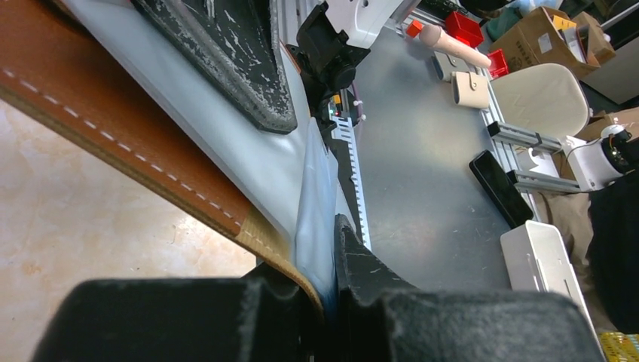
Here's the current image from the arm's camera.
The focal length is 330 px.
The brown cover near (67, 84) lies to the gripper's left.
